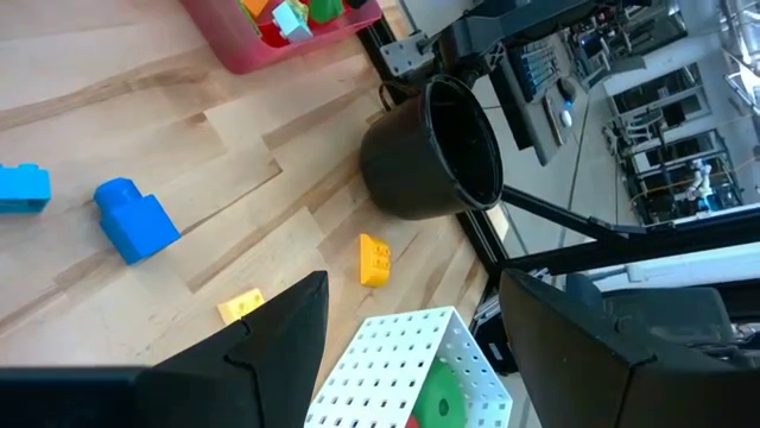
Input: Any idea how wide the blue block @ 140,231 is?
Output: 1.6 inches
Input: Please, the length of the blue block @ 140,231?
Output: 2.3 inches
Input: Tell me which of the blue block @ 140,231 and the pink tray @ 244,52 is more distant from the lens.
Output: the pink tray
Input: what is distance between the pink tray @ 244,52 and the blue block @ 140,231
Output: 8.0 inches
